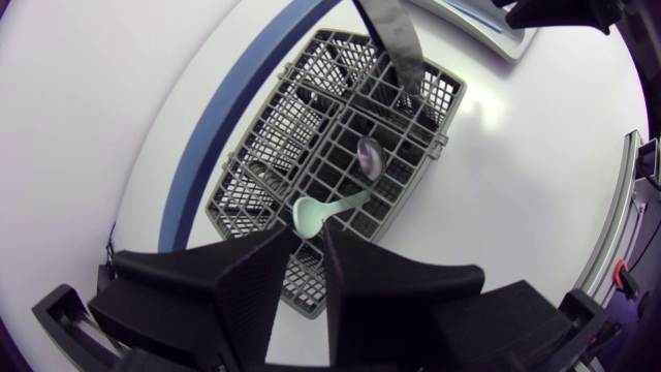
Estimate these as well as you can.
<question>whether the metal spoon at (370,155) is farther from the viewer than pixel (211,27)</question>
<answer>no</answer>
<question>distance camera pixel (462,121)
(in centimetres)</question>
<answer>24.6</answer>
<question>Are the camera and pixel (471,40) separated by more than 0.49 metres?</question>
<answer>no</answer>
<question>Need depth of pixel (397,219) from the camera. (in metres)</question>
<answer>0.258</answer>
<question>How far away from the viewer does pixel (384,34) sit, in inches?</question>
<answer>4.1</answer>
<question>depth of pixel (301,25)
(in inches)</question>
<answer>3.4</answer>
